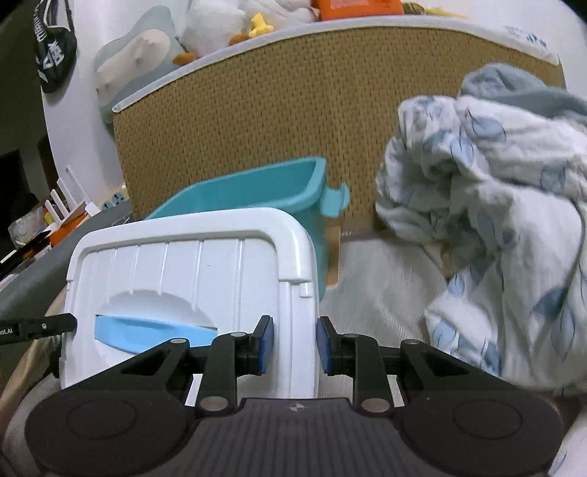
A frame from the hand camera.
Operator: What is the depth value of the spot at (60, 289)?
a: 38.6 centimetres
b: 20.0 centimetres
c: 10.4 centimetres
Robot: a
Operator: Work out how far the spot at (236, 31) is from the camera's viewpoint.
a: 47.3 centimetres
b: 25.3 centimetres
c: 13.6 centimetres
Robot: a
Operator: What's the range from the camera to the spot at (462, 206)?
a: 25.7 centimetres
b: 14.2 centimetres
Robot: a
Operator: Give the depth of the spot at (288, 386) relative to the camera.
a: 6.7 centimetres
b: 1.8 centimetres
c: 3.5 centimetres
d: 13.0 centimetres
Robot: d
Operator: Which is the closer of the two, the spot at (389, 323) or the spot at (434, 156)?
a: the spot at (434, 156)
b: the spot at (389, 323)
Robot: a
